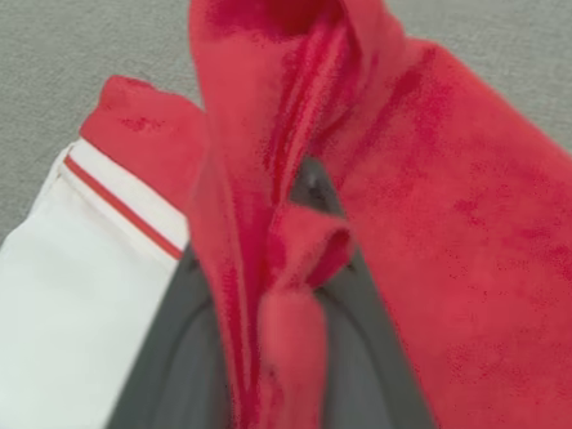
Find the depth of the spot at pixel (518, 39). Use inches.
The spot at pixel (518, 39) sits about 10.3 inches away.
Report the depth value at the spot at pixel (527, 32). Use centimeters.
It's roughly 26.5 centimeters from the lens.
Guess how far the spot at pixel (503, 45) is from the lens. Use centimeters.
Maybe 26.1 centimeters.
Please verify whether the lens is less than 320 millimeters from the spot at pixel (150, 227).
Yes
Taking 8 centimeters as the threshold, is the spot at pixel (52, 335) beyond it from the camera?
Yes
